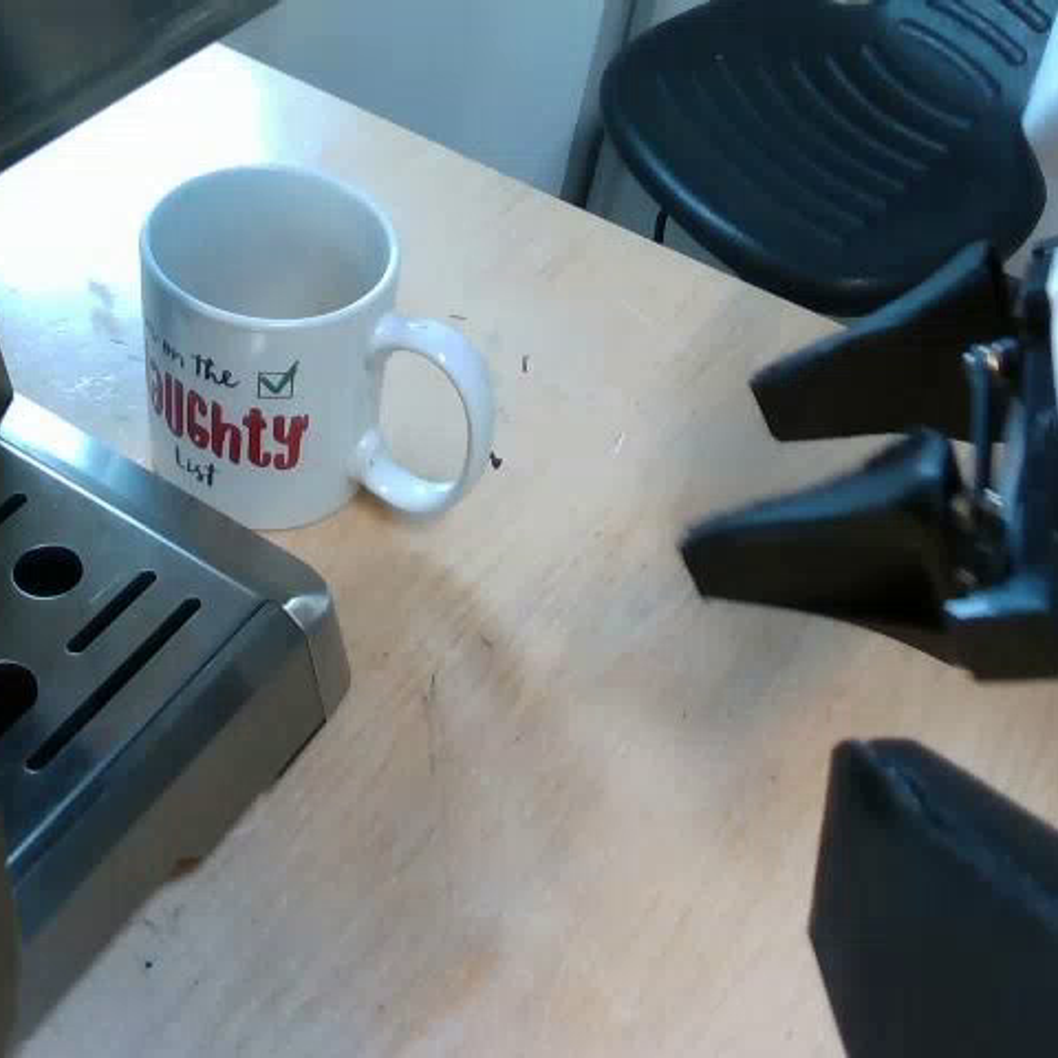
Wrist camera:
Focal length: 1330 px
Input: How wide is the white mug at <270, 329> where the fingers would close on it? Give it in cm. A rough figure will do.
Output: About 10 cm.
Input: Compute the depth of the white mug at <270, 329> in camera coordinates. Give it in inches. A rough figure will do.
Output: About 15 in.
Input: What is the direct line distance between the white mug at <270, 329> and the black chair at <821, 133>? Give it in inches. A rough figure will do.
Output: About 31 in.
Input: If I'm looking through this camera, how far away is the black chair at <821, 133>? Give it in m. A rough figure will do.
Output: About 1.04 m.
